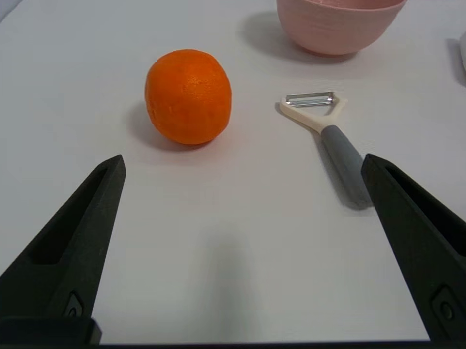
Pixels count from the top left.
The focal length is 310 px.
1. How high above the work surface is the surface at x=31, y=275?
around 5.4 inches
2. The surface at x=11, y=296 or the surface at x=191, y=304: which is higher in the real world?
the surface at x=11, y=296
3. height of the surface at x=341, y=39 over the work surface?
around 1.5 inches
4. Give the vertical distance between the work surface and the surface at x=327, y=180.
around 0.0 inches
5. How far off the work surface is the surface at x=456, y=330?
around 5.0 inches
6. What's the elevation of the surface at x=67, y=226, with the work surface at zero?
around 5.1 inches
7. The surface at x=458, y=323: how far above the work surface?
around 5.1 inches
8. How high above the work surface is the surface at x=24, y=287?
around 5.4 inches
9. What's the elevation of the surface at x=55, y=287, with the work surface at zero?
around 5.4 inches
